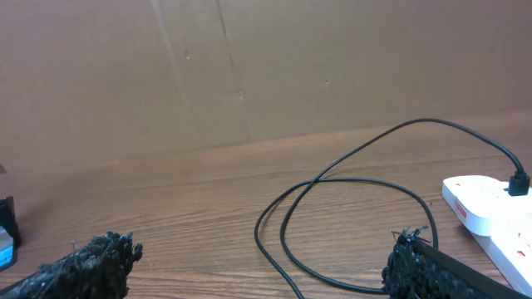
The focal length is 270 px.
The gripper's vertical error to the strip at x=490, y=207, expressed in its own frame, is 9 cm down.
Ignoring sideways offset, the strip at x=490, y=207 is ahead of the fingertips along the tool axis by 14 cm.
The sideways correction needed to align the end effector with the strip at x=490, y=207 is 22 cm to the right.
